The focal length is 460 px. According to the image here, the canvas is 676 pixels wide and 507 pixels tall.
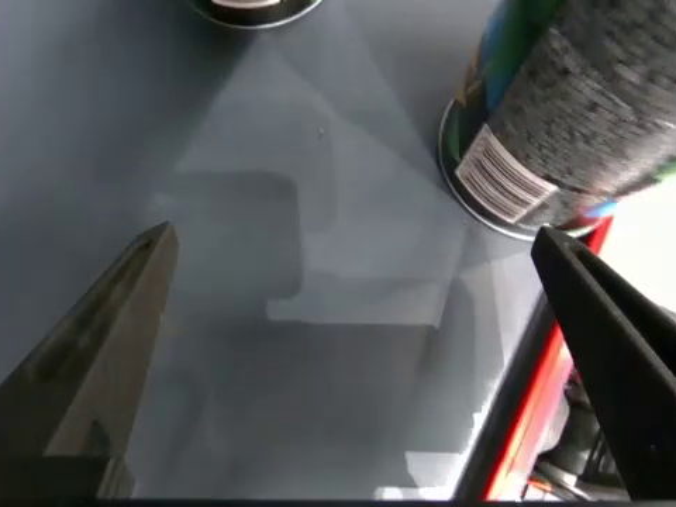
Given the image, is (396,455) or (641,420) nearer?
(641,420)

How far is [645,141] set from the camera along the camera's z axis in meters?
0.09

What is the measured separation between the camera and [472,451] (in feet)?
0.47

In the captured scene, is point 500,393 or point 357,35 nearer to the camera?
point 500,393

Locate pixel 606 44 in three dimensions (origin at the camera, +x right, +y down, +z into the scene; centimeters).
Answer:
(4.4, -3.4, 7.7)

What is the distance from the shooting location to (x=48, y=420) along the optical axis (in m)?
0.07

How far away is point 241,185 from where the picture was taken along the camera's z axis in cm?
16.6

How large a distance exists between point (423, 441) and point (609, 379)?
6.5 centimetres

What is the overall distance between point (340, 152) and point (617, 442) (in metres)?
0.12

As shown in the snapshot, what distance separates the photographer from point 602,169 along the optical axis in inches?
4.03

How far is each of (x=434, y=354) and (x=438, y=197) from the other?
5.3 cm

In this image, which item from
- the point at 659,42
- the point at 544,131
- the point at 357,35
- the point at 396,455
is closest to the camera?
the point at 659,42

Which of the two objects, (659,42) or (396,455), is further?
(396,455)

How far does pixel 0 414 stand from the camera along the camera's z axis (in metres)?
0.07

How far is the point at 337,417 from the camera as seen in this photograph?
5.71 inches

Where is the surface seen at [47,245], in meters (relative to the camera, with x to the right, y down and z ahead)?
(-0.106, -0.003, 0.164)

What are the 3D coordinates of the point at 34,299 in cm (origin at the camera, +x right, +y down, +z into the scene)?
(-10.8, 1.6, 15.9)

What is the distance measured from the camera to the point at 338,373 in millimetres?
148

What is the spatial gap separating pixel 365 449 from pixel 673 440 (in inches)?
3.39

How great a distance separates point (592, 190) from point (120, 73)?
6.67 inches

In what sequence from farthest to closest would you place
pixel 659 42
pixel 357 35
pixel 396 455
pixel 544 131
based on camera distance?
pixel 357 35
pixel 396 455
pixel 544 131
pixel 659 42

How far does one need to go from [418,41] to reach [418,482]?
154mm

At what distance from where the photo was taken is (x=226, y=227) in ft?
0.53
